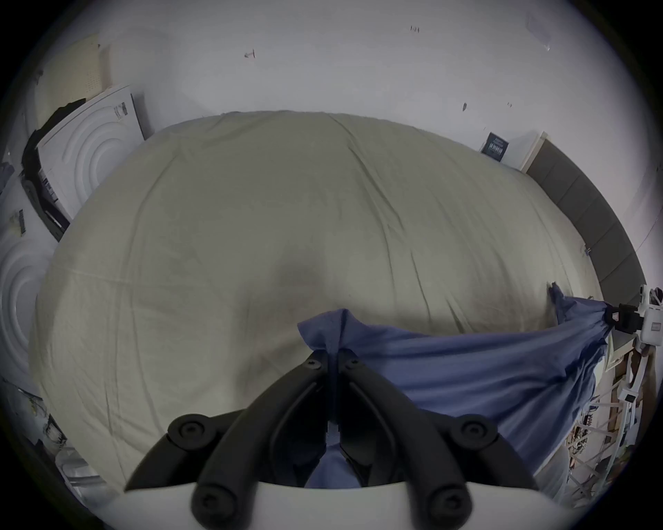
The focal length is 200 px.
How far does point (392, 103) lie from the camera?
63.7 centimetres

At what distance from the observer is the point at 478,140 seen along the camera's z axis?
0.708m

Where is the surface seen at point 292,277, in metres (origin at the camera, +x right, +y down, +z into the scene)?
(-0.042, 0.013, 0.208)

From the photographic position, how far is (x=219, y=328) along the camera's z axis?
169 mm

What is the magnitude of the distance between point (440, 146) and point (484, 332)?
0.637 metres

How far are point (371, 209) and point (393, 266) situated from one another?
10.0 cm

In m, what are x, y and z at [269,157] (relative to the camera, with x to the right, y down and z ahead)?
(-0.126, -0.219, 0.344)

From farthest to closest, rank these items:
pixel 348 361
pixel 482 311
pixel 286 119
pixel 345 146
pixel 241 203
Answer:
pixel 286 119 → pixel 345 146 → pixel 241 203 → pixel 482 311 → pixel 348 361

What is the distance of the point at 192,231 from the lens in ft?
0.749

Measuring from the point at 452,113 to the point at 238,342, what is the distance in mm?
1132

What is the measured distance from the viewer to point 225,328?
17.0 centimetres

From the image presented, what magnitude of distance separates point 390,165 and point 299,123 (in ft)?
1.065

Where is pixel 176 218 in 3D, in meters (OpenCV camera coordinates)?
(-0.241, -0.073, 0.238)

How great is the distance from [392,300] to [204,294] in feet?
0.677

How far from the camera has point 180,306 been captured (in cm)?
17.3

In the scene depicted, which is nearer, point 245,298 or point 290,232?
point 245,298

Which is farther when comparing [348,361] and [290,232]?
[290,232]

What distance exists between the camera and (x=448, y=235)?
272mm

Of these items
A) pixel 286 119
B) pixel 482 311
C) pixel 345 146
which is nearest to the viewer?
pixel 482 311

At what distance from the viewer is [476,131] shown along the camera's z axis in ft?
2.210

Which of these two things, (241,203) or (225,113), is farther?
(225,113)

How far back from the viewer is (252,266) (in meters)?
0.210

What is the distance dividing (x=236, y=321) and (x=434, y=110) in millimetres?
1061
